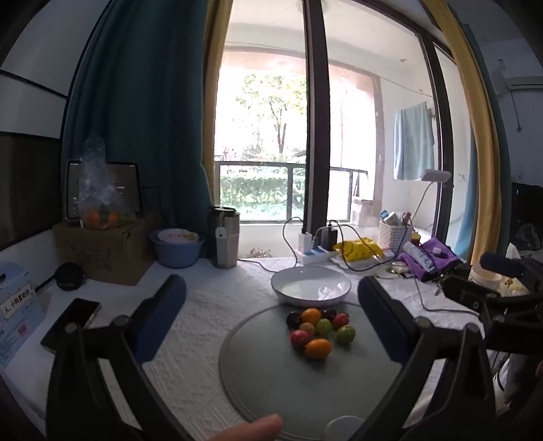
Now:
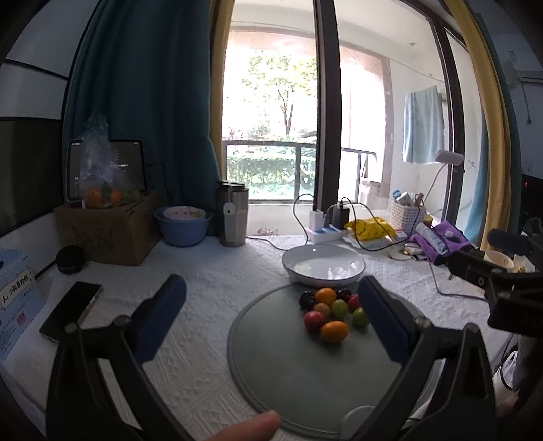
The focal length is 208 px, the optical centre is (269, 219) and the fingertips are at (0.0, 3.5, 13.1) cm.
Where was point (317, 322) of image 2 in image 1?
[302, 340]
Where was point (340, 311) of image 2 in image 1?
[325, 330]
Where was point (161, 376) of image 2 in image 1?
[159, 388]
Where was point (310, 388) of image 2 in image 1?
[296, 400]
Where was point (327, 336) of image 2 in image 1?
[312, 353]
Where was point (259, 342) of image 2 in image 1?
[248, 358]
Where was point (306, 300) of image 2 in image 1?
[293, 320]
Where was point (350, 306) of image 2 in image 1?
[334, 325]
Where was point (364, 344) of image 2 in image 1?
[347, 360]
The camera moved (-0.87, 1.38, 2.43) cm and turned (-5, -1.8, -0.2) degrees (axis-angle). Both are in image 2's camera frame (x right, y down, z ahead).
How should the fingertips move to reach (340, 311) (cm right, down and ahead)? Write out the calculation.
Match in image 1: (325, 330)
Lens distortion: too large to triangulate
Depth by eye ≈ 27.5 cm
Right of the camera ≈ 10.5 cm
Down from the camera ≈ 13.8 cm
From the fingertips = (right, down, depth) − fingertips = (10.5, 13.8, 27.5) − (0.0, 3.5, 13.1) = (10.5, 10.3, 14.4) cm
If I closed now, would that point be between the fingertips? no
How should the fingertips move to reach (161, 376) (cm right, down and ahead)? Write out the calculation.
Match in image 1: (159, 388)
Lens distortion: too large to triangulate
Depth by eye ≈ 16.4 cm
Right of the camera ≈ -12.5 cm
Down from the camera ≈ 18.2 cm
From the fingertips = (right, down, depth) − fingertips = (-12.5, 18.2, 16.4) − (0.0, 3.5, 13.1) = (-12.5, 14.7, 3.3) cm
If I closed now, would that point be between the fingertips? no
